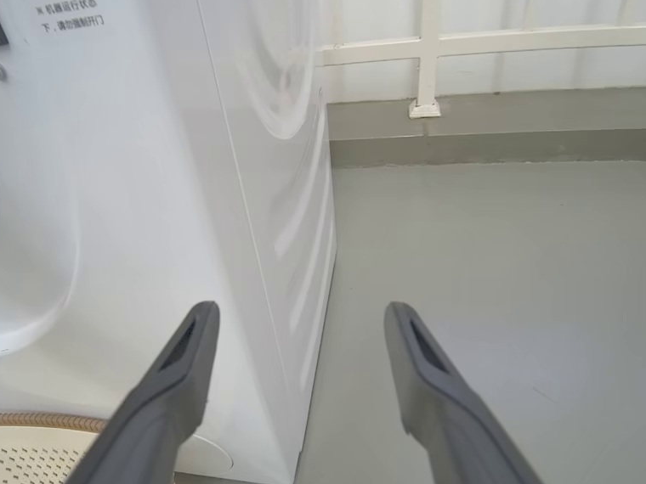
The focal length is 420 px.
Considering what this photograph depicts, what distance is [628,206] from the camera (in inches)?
31.89

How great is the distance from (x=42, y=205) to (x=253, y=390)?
0.615 ft

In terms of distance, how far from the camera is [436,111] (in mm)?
1063

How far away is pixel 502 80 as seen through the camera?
1.150 meters

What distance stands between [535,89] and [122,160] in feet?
3.943

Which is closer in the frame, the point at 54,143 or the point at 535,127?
the point at 54,143

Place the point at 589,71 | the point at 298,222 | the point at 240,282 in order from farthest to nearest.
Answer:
1. the point at 589,71
2. the point at 298,222
3. the point at 240,282

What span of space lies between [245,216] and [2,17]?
15.2cm

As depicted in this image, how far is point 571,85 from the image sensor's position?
3.723 feet

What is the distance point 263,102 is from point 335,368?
1.230 feet

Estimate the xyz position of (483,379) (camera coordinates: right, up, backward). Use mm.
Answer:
(201, -174, -531)

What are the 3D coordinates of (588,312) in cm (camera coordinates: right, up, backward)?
(37.3, -10.0, -60.9)

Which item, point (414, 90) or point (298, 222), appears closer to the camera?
point (298, 222)

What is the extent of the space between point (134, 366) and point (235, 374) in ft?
0.272

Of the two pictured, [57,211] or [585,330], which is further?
[585,330]

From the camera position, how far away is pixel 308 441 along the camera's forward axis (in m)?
0.474

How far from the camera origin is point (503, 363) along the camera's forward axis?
547mm

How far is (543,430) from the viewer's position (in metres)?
0.470

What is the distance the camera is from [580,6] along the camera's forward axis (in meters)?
0.976

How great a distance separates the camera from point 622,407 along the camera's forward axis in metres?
0.487

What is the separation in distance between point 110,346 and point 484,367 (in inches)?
17.90

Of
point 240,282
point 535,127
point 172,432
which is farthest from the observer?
point 535,127

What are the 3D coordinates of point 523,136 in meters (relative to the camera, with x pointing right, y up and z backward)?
(0.426, 0.225, -0.955)
